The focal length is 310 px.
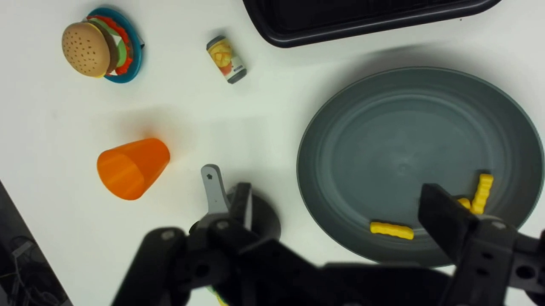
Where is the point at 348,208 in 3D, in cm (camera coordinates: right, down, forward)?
(9.9, 7.2, 41.6)

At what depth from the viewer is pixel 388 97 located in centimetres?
34.4

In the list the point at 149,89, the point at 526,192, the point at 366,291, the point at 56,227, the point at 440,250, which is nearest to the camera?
the point at 366,291

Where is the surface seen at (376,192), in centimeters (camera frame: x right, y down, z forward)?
(13.1, 5.0, 39.9)

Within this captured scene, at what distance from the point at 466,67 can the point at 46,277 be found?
312.3 cm

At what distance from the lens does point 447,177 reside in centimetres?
36.3

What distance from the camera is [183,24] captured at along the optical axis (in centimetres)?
39.3

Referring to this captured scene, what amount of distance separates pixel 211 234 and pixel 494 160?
0.339 meters

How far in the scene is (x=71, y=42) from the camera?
377mm

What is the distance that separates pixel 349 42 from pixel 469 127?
0.158 metres

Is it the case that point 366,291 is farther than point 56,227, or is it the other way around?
point 56,227

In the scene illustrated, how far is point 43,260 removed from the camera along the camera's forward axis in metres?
2.401

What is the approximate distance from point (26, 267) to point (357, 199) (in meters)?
3.058

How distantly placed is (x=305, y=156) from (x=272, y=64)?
119 mm

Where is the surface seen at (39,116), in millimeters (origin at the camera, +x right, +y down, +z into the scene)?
(-408, -66, 545)

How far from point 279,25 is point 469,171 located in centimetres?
26.8

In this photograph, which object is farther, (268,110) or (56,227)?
(56,227)

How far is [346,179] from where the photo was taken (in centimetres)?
40.3

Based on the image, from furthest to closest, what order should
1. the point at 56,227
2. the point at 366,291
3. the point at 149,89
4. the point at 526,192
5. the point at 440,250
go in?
the point at 56,227, the point at 149,89, the point at 440,250, the point at 526,192, the point at 366,291

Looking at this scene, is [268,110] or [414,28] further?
[268,110]

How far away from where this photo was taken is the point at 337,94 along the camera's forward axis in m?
0.334

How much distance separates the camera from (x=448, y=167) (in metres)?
0.358

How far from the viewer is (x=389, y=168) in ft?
1.256
